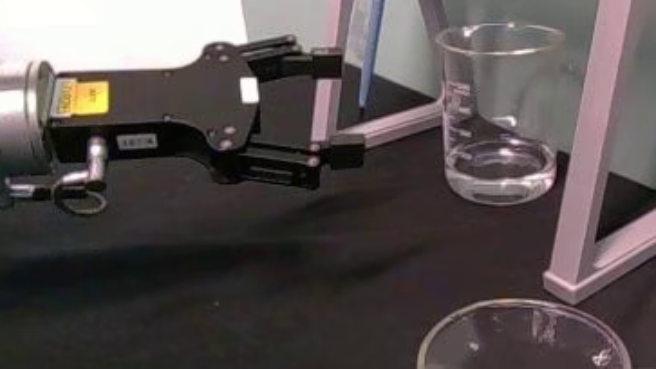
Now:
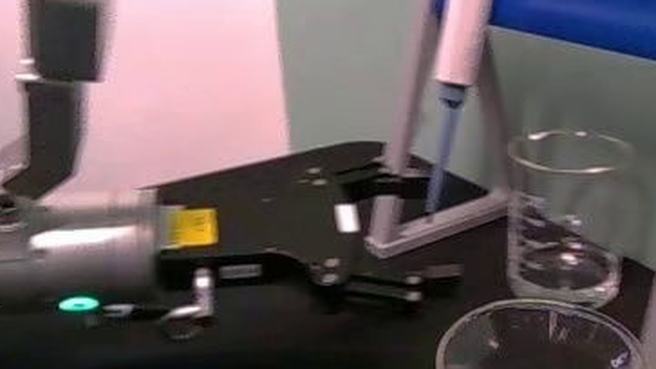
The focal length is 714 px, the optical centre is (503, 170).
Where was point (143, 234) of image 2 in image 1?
[28, 101]
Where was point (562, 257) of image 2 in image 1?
[500, 153]
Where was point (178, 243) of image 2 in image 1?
[67, 111]
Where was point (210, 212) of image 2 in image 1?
[104, 84]
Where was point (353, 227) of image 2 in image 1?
[255, 98]
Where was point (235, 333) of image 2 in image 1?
[166, 229]
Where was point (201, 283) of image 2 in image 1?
[93, 151]
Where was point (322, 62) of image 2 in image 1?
out of view
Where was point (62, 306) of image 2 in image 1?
out of view
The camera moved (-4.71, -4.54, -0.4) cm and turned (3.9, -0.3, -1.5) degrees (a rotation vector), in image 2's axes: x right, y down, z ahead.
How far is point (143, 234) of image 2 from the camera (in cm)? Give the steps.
In image 1: (28, 101)
Lens distortion: small
With the camera's turn undone = (28, 101) rotated by (-3.9, 0.3, 1.5) degrees = (37, 138)
Disparity in x = 37 − 143 = -106 px
Pixels from centre = 37 − 503 = -466 px
Depth = (focal length × move right − pixels from centre × move ahead) / disparity = (714 × (-4.71) − (-466) × (-0.4)) / (-106) = (-3362.94 − 186.4) / (-106) = -3549.34 / (-106) = 33.5 cm
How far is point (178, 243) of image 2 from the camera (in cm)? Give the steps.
In image 1: (67, 111)
Lens distortion: small
With the camera's turn undone = (67, 111) rotated by (-3.9, 0.3, 1.5) degrees = (75, 149)
Disparity in x = 75 − 178 = -103 px
Pixels from centre = 75 − 503 = -428 px
Depth = (focal length × move right − pixels from centre × move ahead) / disparity = (714 × (-4.71) − (-428) × (-0.4)) / (-103) = (-3362.94 − 171.2) / (-103) = -3534.14 / (-103) = 34.3 cm
